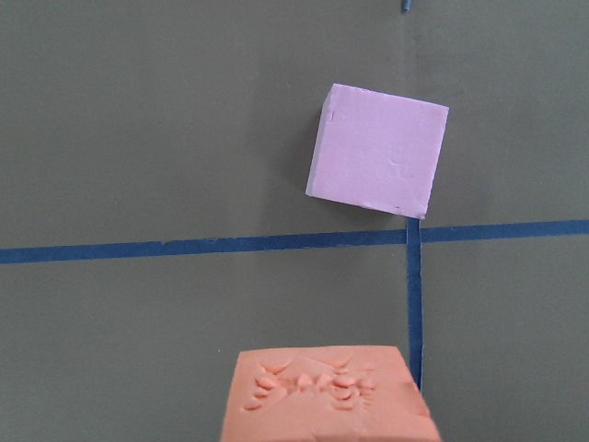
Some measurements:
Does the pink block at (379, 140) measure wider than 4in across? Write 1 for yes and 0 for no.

0

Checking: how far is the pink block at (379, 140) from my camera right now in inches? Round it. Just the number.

9

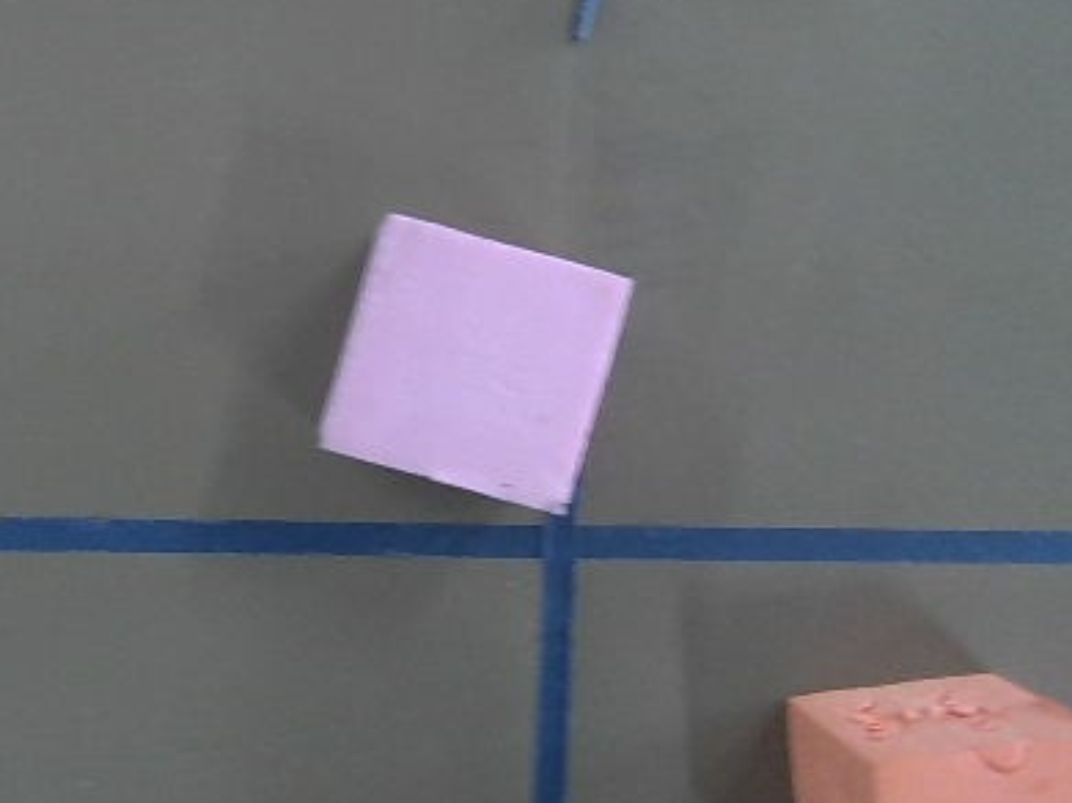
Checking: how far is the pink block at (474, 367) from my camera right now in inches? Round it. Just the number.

12

